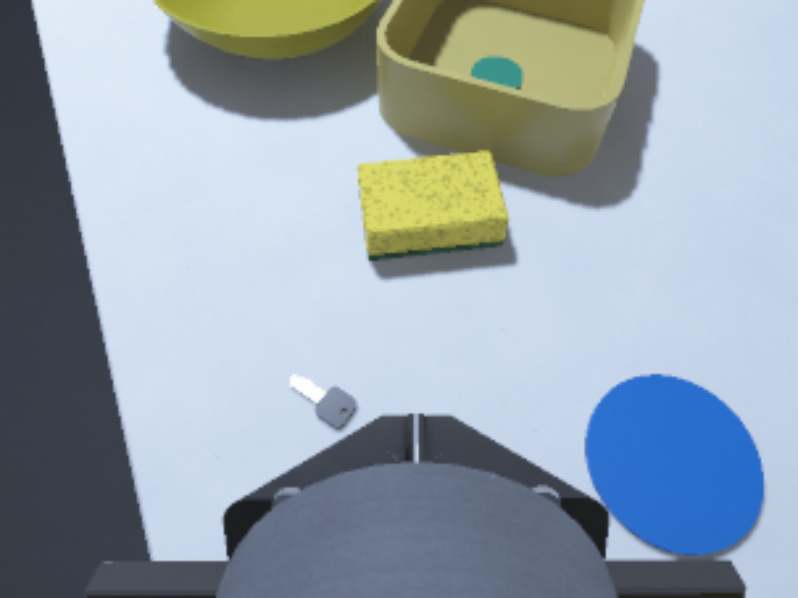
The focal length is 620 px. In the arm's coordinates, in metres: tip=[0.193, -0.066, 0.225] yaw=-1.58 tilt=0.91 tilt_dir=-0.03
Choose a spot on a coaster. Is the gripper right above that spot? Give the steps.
Coaster: pixel (675, 464)
Where the gripper would land, going straight down: (405, 543)
Gap right in the picture ~ 0.139 m
Gap up in the picture ~ 0.037 m
Picture right, in the arm's axes = (cos(yaw), sin(yaw)) = (cos(-1.58), sin(-1.58)) = (-0.009, -1.000)
Picture up, in the arm's axes = (-sin(yaw), cos(yaw)) = (1.000, -0.009)
Move = gap right * picture right + gap up * picture up = 0.139 * (-0.009, -1.000) + 0.037 * (1.000, -0.009) = (0.036, -0.139) m
Target = tip + move = (0.193, -0.066) + (0.036, -0.139) = (0.229, -0.205) m
Length of the move = sqrt(0.036**2 + (-0.139)**2) = 0.144 m
Lined up (within 0.02 m)? 0.144 >= 0.02, so no
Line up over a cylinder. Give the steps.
Cylinder: pixel (499, 72)
Where the gripper would land, going straight down: (405, 543)
Gap right in the picture ~ 0.063 m
Gap up in the picture ~ 0.305 m
Picture right, in the arm's axes = (cos(yaw), sin(yaw)) = (cos(-1.58), sin(-1.58)) = (-0.009, -1.000)
Picture up, in the arm's axes = (-sin(yaw), cos(yaw)) = (1.000, -0.009)
Move = gap right * picture right + gap up * picture up = 0.063 * (-0.009, -1.000) + 0.305 * (1.000, -0.009) = (0.304, -0.066) m
Target = tip + move = (0.193, -0.066) + (0.304, -0.066) = (0.497, -0.132) m
Length of the move = sqrt(0.304**2 + (-0.066)**2) = 0.311 m
Lined up already (within 0.02 m)? 0.311 >= 0.02, so no
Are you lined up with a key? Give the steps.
Key: pixel (327, 401)
Where the gripper would land, going straight down: (405, 543)
Gap right in the picture ~ -0.043 m
Gap up in the picture ~ 0.070 m
Picture right, in the arm's axes = (cos(yaw), sin(yaw)) = (cos(-1.58), sin(-1.58)) = (-0.009, -1.000)
Picture up, in the arm's axes = (-sin(yaw), cos(yaw)) = (1.000, -0.009)
Move = gap right * picture right + gap up * picture up = -0.043 * (-0.009, -1.000) + 0.070 * (1.000, -0.009) = (0.070, 0.042) m
Target = tip + move = (0.193, -0.066) + (0.070, 0.042) = (0.263, -0.024) m
Length of the move = sqrt(0.070**2 + 0.042**2) = 0.082 m
Lined up (within 0.02 m)? 0.082 >= 0.02, so no
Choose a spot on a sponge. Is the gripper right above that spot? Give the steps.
Sponge: pixel (430, 206)
Where the gripper would land, going straight down: (405, 543)
Gap right in the picture ~ 0.012 m
Gap up in the picture ~ 0.181 m
Picture right, in the arm's axes = (cos(yaw), sin(yaw)) = (cos(-1.58), sin(-1.58)) = (-0.009, -1.000)
Picture up, in the arm's axes = (-sin(yaw), cos(yaw)) = (1.000, -0.009)
Move = gap right * picture right + gap up * picture up = 0.012 * (-0.009, -1.000) + 0.181 * (1.000, -0.009) = (0.181, -0.014) m
Target = tip + move = (0.193, -0.066) + (0.181, -0.014) = (0.374, -0.080) m
Length of the move = sqrt(0.181**2 + (-0.014)**2) = 0.182 m
Lined up (within 0.02 m)? 0.182 >= 0.02, so no
